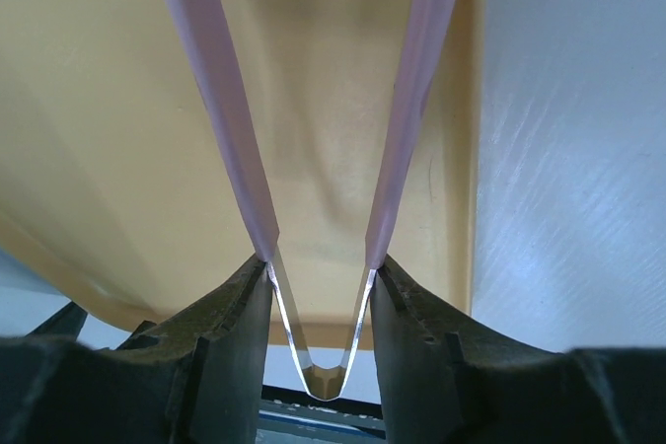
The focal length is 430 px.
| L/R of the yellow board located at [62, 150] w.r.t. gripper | Left |
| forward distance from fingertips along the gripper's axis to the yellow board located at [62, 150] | 4.0 cm |
